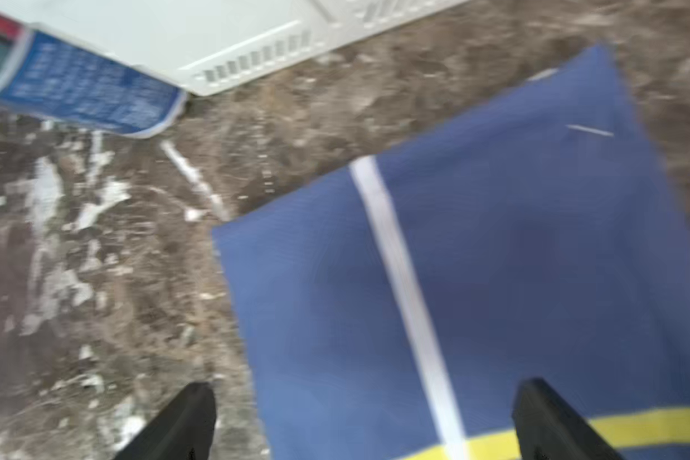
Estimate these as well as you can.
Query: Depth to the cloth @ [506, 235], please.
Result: 0.133 m
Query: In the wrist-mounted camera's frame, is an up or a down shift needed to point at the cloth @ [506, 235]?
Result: up
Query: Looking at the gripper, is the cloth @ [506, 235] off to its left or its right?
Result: right
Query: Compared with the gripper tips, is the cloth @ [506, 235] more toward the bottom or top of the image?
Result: top
